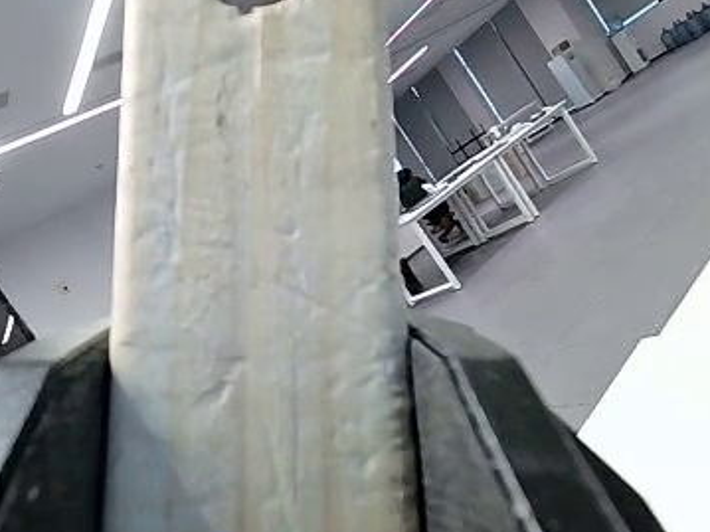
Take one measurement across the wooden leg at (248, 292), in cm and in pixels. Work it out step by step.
Actual size: about 3.7 cm
Endpoints: (115, 292), (398, 292)
Size in pixels = 398 - 115 = 283 px
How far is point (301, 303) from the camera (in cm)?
7.9
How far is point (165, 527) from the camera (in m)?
0.071
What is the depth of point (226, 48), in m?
0.084
